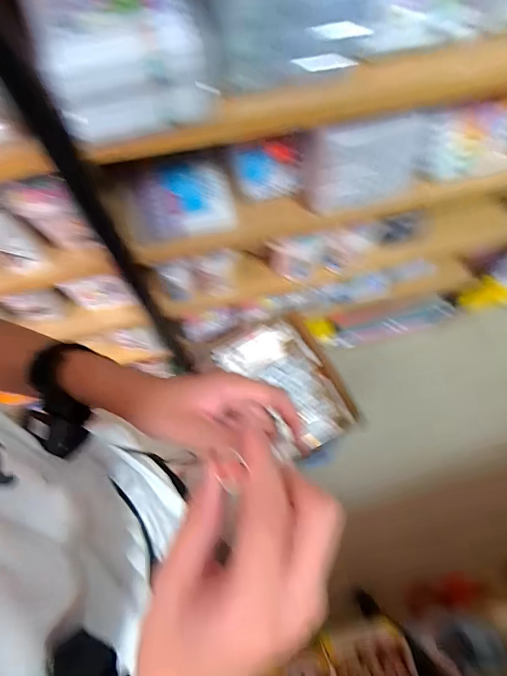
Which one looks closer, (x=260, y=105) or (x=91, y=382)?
(x=91, y=382)

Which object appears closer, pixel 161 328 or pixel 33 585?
pixel 33 585

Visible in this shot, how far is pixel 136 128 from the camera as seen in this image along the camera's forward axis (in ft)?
1.388

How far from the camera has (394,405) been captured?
1234 millimetres

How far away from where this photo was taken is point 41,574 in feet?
0.749

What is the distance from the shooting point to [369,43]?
0.453 meters

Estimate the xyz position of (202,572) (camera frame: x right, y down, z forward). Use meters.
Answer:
(-0.022, 0.101, 0.163)

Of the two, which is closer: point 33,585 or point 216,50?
point 33,585

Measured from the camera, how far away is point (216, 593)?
6.20 inches

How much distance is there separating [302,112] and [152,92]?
18.3cm

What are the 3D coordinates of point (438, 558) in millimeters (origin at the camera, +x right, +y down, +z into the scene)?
(629, 751, 1286)

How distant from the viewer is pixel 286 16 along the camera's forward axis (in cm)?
39.4

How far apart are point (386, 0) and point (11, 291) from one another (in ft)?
2.106

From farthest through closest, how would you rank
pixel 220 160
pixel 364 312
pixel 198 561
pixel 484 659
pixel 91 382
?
pixel 364 312 → pixel 484 659 → pixel 220 160 → pixel 91 382 → pixel 198 561

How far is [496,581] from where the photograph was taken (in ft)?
3.055

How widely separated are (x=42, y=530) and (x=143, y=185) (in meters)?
0.532

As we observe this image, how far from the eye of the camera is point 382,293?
3.417 ft

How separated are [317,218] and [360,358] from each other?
705 millimetres

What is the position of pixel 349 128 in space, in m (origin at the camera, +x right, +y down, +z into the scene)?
(0.127, -0.275, 0.537)

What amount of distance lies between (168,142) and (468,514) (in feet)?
4.714

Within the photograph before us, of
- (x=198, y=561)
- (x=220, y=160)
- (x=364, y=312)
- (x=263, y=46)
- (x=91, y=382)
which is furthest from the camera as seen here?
(x=364, y=312)

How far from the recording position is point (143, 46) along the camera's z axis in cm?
36.7

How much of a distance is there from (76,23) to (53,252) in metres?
0.330
